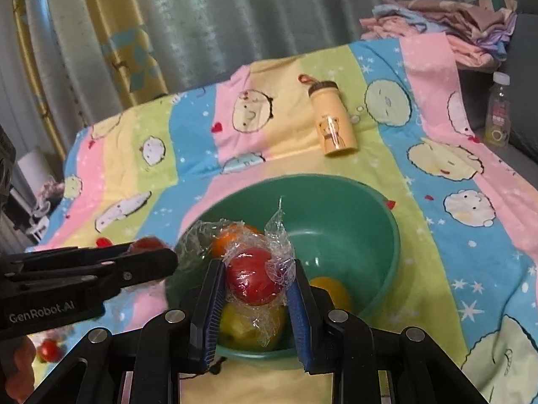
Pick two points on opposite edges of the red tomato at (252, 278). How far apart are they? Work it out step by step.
True size ≈ 2.7 cm
Opposite edges: (242, 251), (261, 304)
Size in pixels = √((261 − 242)² + (304 − 251)²) = 56 px
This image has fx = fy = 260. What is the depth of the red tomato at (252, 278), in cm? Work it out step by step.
Distance = focal length × true size ÷ size in pixels = 260 × 2.7 ÷ 56 = 12.5 cm
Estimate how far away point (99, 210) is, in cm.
61.8
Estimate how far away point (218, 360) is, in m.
0.21
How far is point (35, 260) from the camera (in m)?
0.13
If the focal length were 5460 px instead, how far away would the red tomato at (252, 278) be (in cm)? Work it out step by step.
Distance = focal length × true size ÷ size in pixels = 5460 × 2.7 ÷ 56 = 263.3 cm
